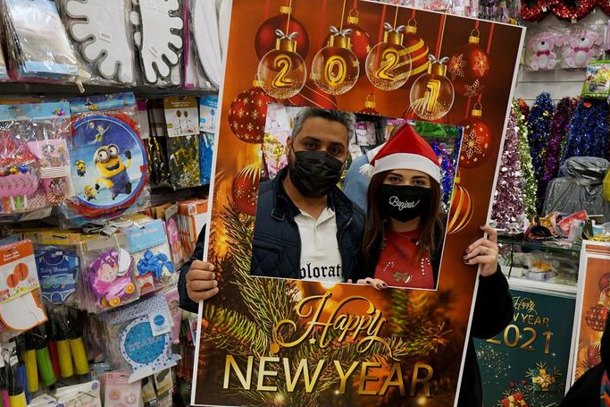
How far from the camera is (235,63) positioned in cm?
86

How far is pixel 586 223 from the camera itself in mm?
2318

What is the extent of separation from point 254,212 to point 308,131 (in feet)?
0.59

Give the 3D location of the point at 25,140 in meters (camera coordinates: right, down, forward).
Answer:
(-0.86, -0.19, 1.53)

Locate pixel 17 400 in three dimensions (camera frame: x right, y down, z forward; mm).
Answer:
(-932, 637, 1606)

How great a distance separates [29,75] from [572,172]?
3.87 meters

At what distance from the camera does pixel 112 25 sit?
171 cm

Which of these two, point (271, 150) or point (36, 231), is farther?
point (36, 231)

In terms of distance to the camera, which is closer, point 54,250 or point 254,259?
point 254,259

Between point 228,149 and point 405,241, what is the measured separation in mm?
390

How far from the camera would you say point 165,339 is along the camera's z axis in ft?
6.86

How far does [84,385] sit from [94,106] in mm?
1023

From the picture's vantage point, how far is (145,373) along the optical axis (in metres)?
2.02

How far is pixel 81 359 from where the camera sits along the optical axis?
6.19 feet

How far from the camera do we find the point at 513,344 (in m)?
2.58

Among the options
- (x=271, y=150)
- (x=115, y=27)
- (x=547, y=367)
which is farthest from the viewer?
(x=547, y=367)

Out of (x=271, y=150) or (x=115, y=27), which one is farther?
(x=115, y=27)

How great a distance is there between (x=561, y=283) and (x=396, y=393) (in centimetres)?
192

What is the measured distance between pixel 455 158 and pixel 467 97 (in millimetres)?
117

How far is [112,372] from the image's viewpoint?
1950 mm

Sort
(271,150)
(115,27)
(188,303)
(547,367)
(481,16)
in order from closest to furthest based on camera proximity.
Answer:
(271,150)
(188,303)
(115,27)
(547,367)
(481,16)

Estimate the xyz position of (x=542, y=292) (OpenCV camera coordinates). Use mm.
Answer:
(1207, 454, 2489)

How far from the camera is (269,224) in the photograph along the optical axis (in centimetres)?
92
